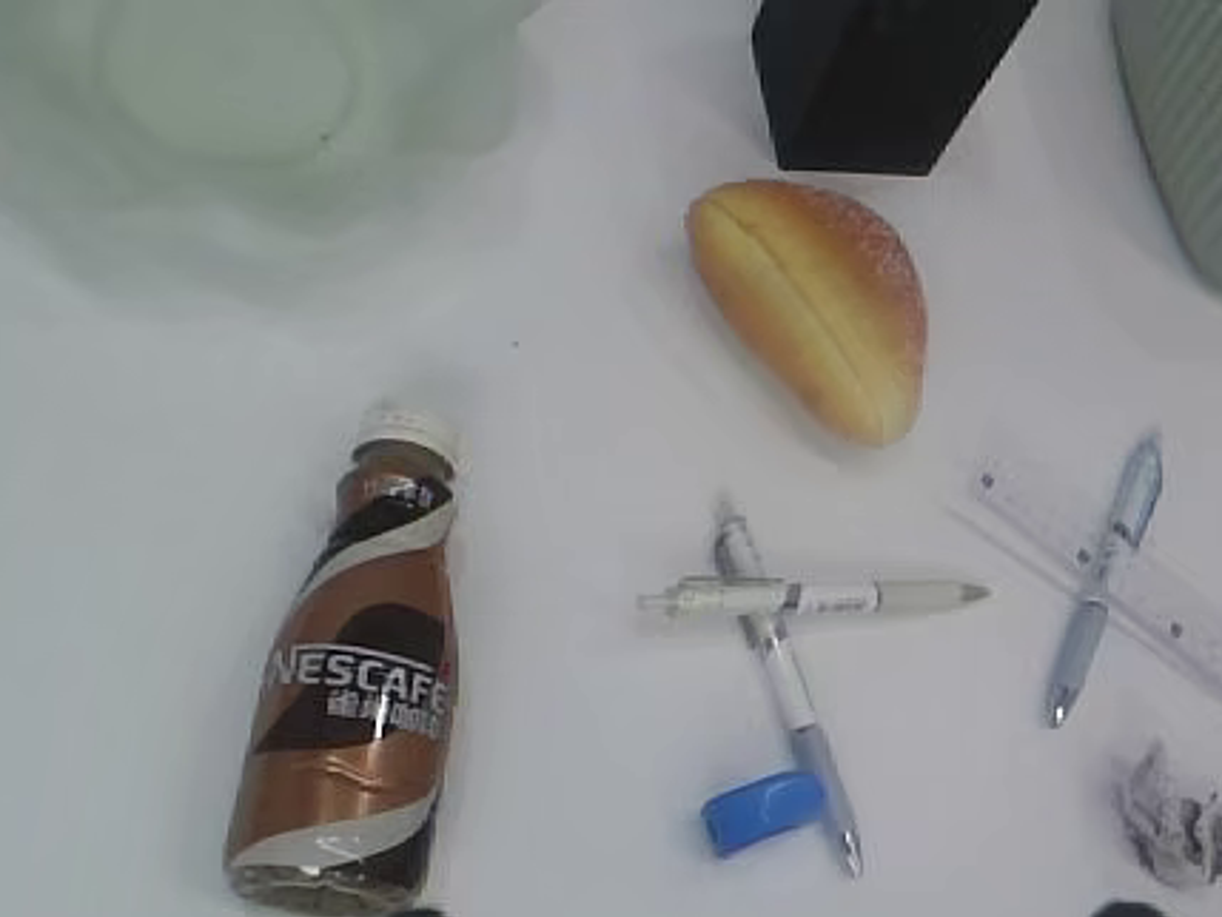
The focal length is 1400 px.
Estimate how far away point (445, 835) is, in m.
0.46
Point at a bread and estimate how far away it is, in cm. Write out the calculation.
Position in the image: (813, 277)
Edges: (721, 188), (922, 389)
Span in pixels = sqrt((922 - 721)^2 + (389 - 188)^2) = 284 px
Actual span ≈ 10.6 cm
Depth = focal length * actual span / span in pixels = 1400 * 10.6 / 284 = 52.3 cm
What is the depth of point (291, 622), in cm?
42.6
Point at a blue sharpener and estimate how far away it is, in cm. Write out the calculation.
Position in the image: (776, 804)
Edges: (707, 832), (820, 786)
Span in pixels = sqrt((820 - 707)^2 + (832 - 786)^2) = 122 px
Actual span ≈ 4.1 cm
Depth = focal length * actual span / span in pixels = 1400 * 4.1 / 122 = 47.0 cm
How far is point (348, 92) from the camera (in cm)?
53.9
